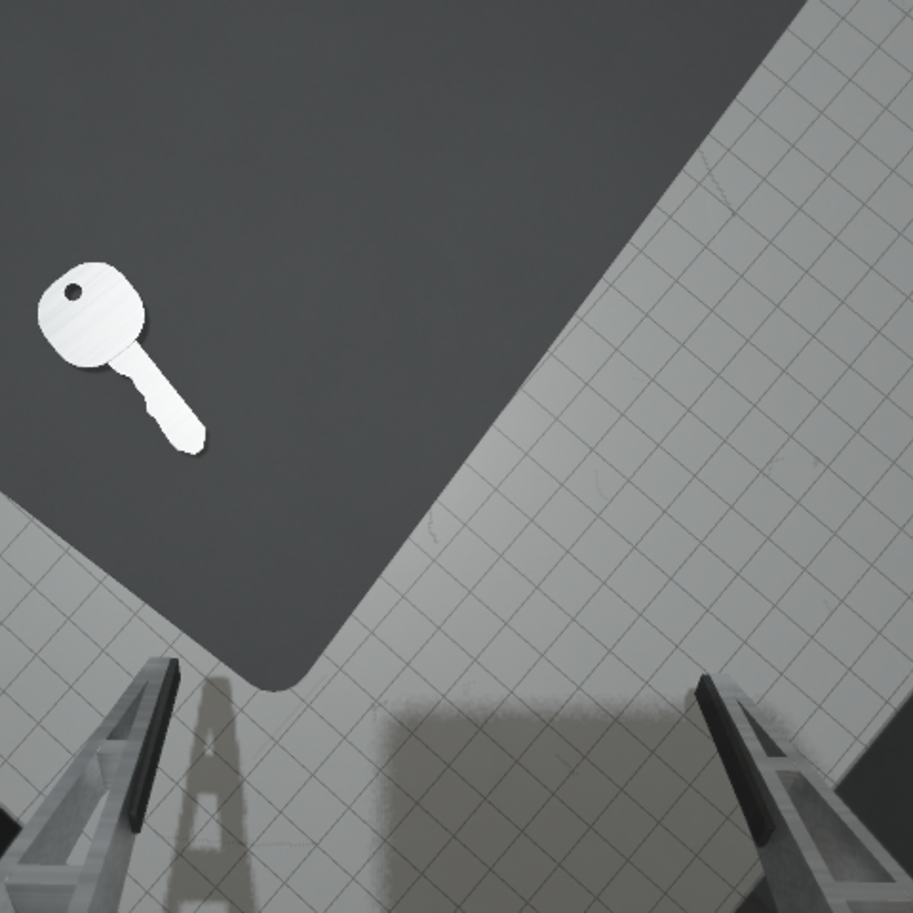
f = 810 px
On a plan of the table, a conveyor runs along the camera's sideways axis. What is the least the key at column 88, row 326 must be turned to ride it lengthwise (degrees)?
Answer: 51°
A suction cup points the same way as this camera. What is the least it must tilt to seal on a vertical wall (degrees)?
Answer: 84°
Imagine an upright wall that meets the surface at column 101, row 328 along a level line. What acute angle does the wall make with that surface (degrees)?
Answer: 90°
